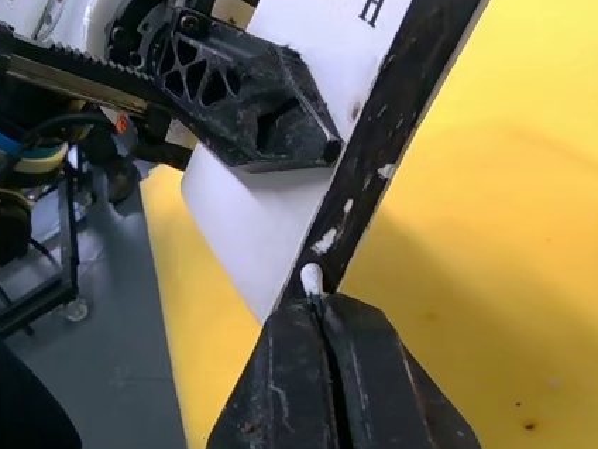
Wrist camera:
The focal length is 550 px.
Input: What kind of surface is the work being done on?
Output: It is a smooth, bright yellow tabletop with a few small dark spots.
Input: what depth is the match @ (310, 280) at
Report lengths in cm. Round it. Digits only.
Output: 10
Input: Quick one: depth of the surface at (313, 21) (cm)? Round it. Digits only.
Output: 11
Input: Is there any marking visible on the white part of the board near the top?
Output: Yes, a dark printed letter that looks like an H.
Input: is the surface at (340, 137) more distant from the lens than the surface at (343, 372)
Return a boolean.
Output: true
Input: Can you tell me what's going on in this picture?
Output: A dark gripper holds a small white-tipped object against the black strip along the edge of a white board, while another black gripper holds the board above a yellow table.
